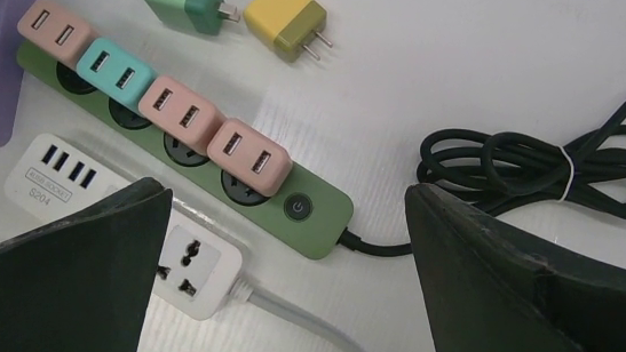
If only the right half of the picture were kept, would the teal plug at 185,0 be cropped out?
yes
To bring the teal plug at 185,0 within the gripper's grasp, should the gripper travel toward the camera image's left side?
yes
